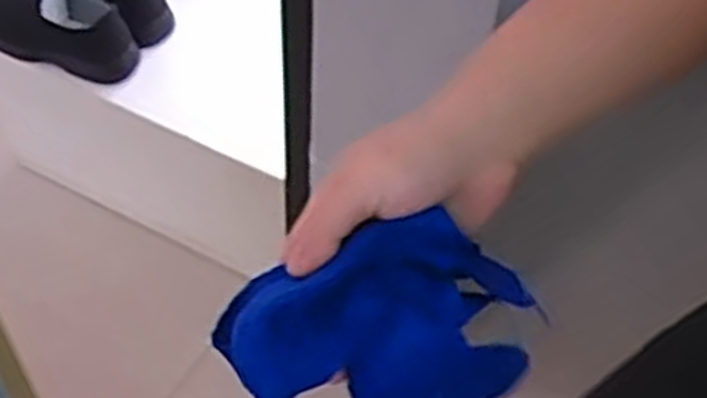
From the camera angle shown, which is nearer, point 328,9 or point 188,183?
point 328,9

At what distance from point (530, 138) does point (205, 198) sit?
117.6 cm

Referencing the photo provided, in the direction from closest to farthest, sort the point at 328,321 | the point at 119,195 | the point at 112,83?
the point at 328,321 → the point at 112,83 → the point at 119,195

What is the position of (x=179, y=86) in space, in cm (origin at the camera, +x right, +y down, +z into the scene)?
(-27.6, -17.8, 155.5)

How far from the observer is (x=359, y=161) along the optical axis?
444 mm

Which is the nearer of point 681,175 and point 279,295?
point 279,295

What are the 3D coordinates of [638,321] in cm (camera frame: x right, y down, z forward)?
(18.5, 8.0, 65.9)

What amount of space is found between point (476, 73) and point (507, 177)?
50 mm

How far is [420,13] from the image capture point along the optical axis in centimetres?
120.2

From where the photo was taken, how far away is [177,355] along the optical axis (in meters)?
1.55

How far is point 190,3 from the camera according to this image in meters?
1.60

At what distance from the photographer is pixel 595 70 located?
45.4 centimetres

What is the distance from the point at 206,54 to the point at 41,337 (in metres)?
0.53

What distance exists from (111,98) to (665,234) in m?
1.03

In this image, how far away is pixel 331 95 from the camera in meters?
1.19

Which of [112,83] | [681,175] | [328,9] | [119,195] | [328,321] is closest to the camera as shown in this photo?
[328,321]

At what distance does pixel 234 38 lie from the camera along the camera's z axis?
1658mm

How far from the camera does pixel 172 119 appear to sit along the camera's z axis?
5.081 ft

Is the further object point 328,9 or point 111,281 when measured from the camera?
point 111,281

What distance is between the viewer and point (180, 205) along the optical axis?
159.0 cm

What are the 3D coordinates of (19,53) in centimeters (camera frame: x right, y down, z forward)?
(-52.3, -22.9, 152.3)

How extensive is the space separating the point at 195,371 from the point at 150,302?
199 millimetres

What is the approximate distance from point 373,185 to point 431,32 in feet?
2.68
